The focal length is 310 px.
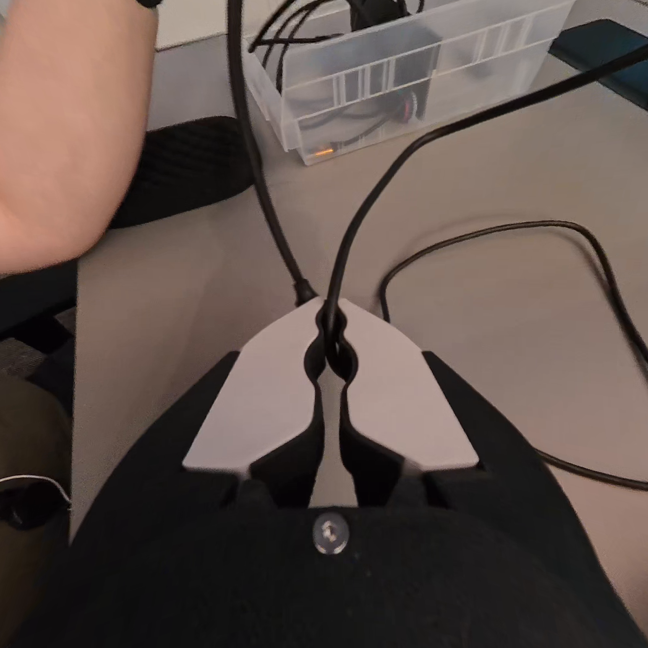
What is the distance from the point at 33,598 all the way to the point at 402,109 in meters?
0.502

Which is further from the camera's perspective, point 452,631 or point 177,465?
point 177,465

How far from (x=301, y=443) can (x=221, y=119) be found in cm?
38.7

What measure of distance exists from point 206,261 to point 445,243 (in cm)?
20.4

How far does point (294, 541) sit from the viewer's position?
5.0cm

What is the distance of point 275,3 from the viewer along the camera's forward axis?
13.58 inches

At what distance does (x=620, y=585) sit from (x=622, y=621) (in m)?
0.170

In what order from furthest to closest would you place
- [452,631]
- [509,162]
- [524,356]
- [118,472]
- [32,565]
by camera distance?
[509,162] → [32,565] → [524,356] → [118,472] → [452,631]

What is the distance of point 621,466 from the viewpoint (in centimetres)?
17.0

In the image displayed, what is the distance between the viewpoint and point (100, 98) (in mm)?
208

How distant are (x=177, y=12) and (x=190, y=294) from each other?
2.718 m

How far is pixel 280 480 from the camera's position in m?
0.071

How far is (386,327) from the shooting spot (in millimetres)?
106

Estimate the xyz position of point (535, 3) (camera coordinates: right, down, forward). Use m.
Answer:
(0.180, -0.274, 0.251)

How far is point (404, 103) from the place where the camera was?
291mm

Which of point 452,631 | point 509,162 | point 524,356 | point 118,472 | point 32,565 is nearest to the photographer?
point 452,631

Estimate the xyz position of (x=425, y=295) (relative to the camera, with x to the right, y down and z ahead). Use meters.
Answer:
(0.079, -0.022, 0.234)

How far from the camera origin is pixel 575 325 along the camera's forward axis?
0.209 metres

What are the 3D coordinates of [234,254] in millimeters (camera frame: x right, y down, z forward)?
(-78, -62, 273)

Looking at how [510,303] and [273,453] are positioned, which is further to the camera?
[510,303]

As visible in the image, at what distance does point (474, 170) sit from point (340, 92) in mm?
144

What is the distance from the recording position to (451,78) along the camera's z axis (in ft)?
0.935

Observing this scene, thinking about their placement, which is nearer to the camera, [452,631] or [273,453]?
[452,631]
